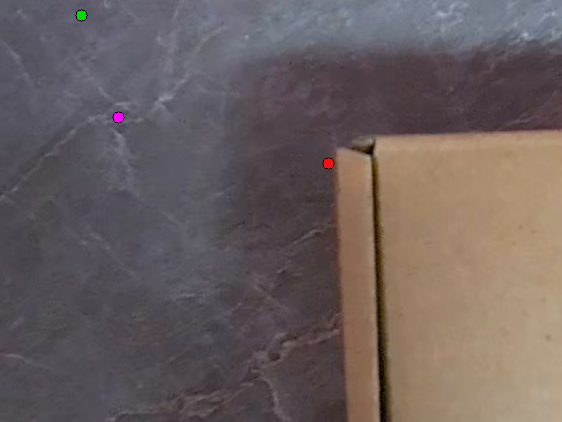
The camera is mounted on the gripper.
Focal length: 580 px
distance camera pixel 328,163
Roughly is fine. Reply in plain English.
Pixel 328,163 sits about 0.14 m away.
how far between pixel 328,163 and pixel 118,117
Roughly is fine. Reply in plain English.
roughly 0.05 m
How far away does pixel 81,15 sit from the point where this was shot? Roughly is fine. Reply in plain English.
0.15 m or so.
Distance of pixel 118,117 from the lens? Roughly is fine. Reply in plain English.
0.15 m from the camera.
